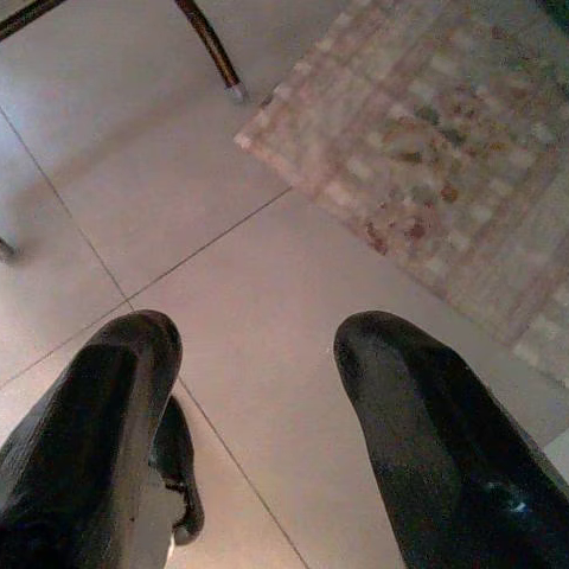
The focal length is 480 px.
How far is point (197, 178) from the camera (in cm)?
70.8
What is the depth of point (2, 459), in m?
0.061
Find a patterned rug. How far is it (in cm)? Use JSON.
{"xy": [426, 127], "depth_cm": 71.3}
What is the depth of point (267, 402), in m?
0.662
